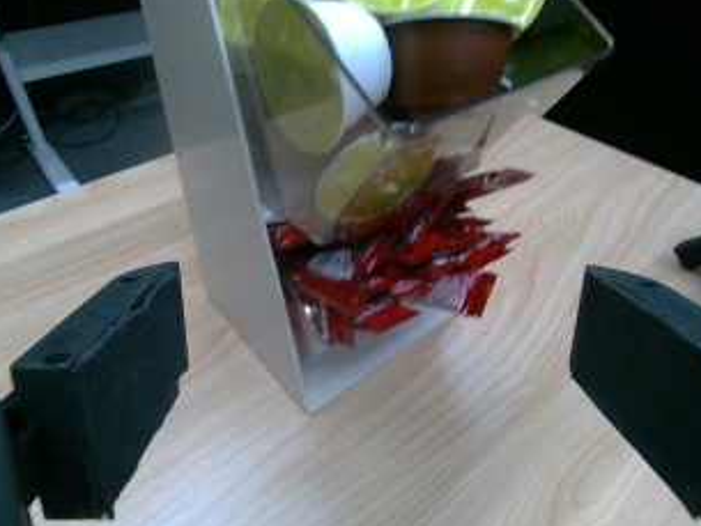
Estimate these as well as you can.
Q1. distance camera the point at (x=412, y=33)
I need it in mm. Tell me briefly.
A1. The z-distance from the camera to the point at (x=412, y=33) is 165mm.

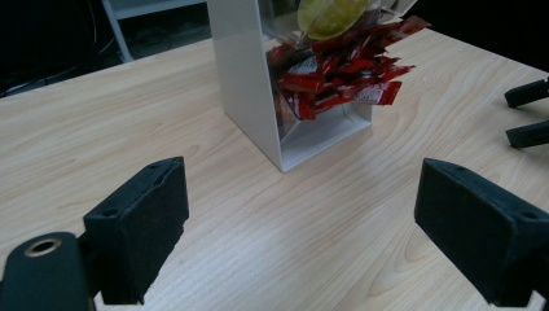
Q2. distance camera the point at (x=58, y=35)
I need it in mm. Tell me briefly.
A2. The z-distance from the camera to the point at (x=58, y=35) is 1280mm.

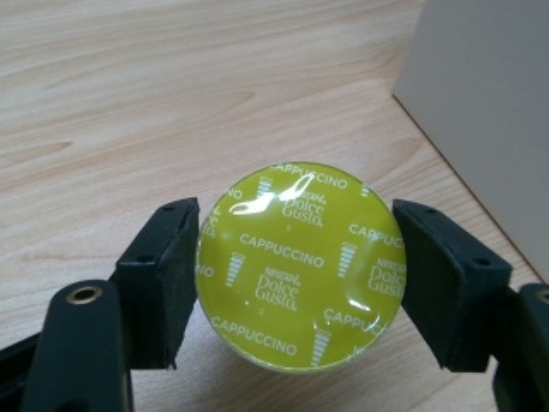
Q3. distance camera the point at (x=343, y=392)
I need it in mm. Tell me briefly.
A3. The z-distance from the camera to the point at (x=343, y=392) is 127mm.

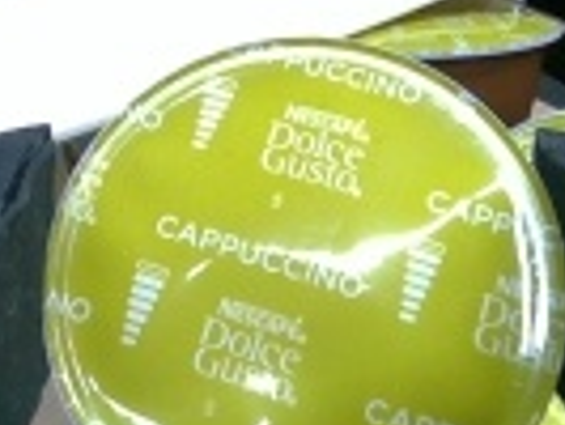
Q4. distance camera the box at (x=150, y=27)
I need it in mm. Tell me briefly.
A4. The z-distance from the camera to the box at (x=150, y=27) is 192mm.

